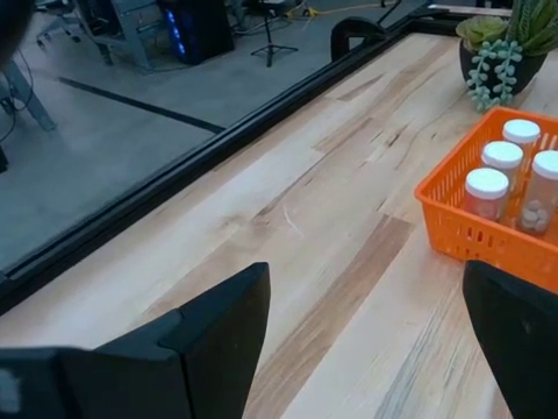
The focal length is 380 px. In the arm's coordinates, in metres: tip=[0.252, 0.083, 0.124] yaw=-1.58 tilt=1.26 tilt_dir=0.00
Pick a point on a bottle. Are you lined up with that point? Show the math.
Bottle: pixel (555, 164)
Going straight down, the gripper lands: below the picture
Error right in the picture ≈ 0.136 m
Error up in the picture ≈ 0.146 m
Picture right, in the arm's axes = (cos(yaw), sin(yaw)) = (cos(-1.58), sin(-1.58)) = (-0.009, -1.000)
Picture up, in the arm's axes = (-sin(yaw), cos(yaw)) = (1.000, -0.009)
Move = error right * picture right + error up * picture up = 0.136 * (-0.009, -1.000) + 0.146 * (1.000, -0.009) = (0.145, -0.137) m
Target = tip + move = (0.252, 0.083) + (0.145, -0.137) = (0.397, -0.054) m
Length of the move = sqrt(0.145^2 + (-0.137)^2) = 0.199 m
Lined up (within 0.02 m)? 0.199 >= 0.02, so no
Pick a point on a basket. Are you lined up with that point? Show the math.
Basket: pixel (546, 260)
Going straight down, the gripper lands: below the picture
Error right in the picture ≈ 0.108 m
Error up in the picture ≈ 0.081 m
Picture right, in the arm's axes = (cos(yaw), sin(yaw)) = (cos(-1.58), sin(-1.58)) = (-0.009, -1.000)
Picture up, in the arm's axes = (-sin(yaw), cos(yaw)) = (1.000, -0.009)
Move = error right * picture right + error up * picture up = 0.108 * (-0.009, -1.000) + 0.081 * (1.000, -0.009) = (0.080, -0.109) m
Target = tip + move = (0.252, 0.083) + (0.080, -0.109) = (0.332, -0.026) m
Length of the move = sqrt(0.080^2 + (-0.109)^2) = 0.135 m
Lined up (within 0.02 m)? 0.135 >= 0.02, so no
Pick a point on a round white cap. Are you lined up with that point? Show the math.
Round white cap: pixel (521, 133)
Going straight down, the gripper lands: below the picture
Error right in the picture ≈ 0.130 m
Error up in the picture ≈ 0.192 m
Picture right, in the arm's axes = (cos(yaw), sin(yaw)) = (cos(-1.58), sin(-1.58)) = (-0.009, -1.000)
Picture up, in the arm's axes = (-sin(yaw), cos(yaw)) = (1.000, -0.009)
Move = error right * picture right + error up * picture up = 0.130 * (-0.009, -1.000) + 0.192 * (1.000, -0.009) = (0.191, -0.132) m
Target = tip + move = (0.252, 0.083) + (0.191, -0.132) = (0.443, -0.049) m
Length of the move = sqrt(0.191^2 + (-0.132)^2) = 0.232 m
Lined up (within 0.02 m)? 0.232 >= 0.02, so no
